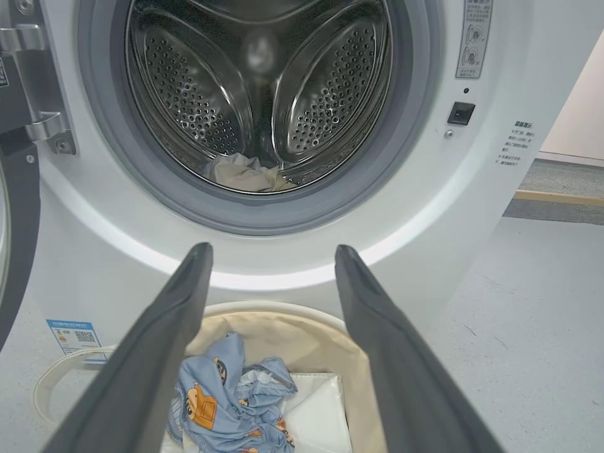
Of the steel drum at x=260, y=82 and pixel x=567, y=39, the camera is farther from the steel drum at x=260, y=82.
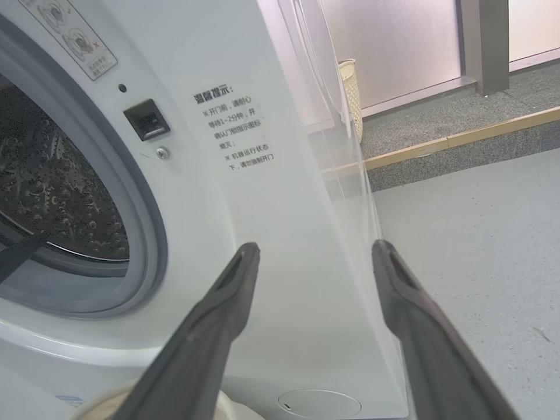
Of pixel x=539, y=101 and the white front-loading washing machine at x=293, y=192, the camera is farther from pixel x=539, y=101.
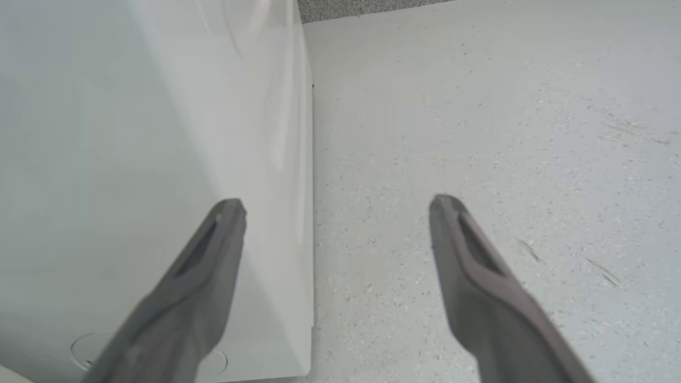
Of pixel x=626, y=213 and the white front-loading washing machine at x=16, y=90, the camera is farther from pixel x=626, y=213.
